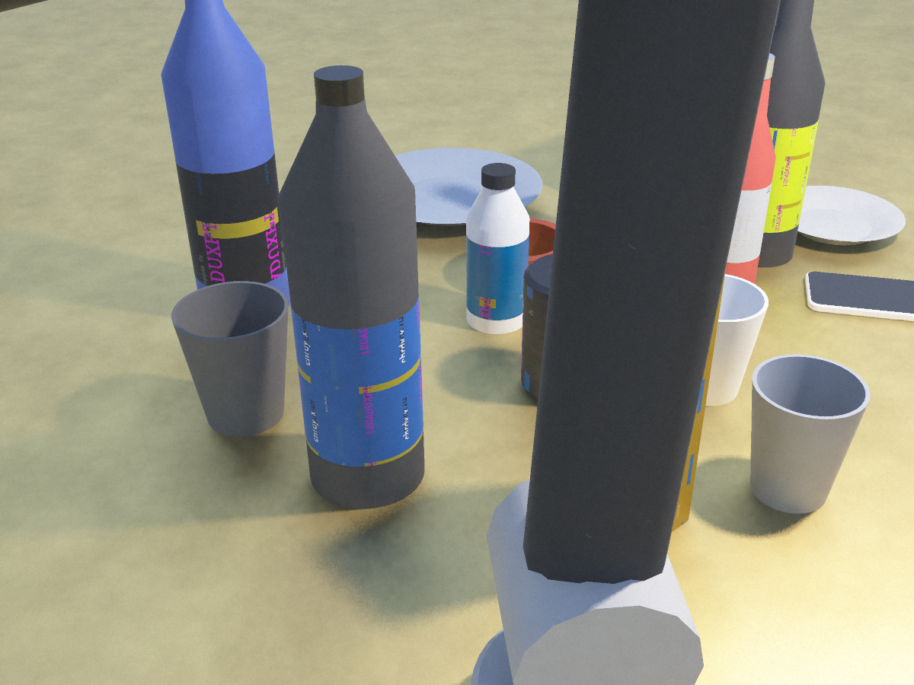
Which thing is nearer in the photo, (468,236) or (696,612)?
(696,612)

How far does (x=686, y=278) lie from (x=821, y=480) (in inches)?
15.14

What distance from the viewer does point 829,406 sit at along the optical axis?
0.749m

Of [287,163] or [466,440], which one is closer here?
[466,440]

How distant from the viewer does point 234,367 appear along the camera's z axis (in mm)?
778

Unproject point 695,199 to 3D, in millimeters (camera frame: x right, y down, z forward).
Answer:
(88, -53, 379)

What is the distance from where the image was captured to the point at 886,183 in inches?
48.54

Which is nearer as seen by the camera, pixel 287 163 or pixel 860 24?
pixel 287 163

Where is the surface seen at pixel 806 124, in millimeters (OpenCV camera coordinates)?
(335, -209, 979)

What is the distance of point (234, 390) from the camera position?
0.792 metres

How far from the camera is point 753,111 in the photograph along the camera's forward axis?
375 millimetres

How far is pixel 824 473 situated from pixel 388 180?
0.365 metres

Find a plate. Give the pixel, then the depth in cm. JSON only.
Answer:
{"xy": [847, 216], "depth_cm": 114.8}

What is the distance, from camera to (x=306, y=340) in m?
0.687

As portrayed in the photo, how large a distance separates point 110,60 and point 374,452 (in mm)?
1213

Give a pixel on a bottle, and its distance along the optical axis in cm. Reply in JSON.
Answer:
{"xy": [354, 301], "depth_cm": 65.7}

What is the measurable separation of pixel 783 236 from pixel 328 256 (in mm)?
578

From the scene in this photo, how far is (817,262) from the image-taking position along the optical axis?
1.066 metres

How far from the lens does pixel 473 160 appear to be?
1266mm
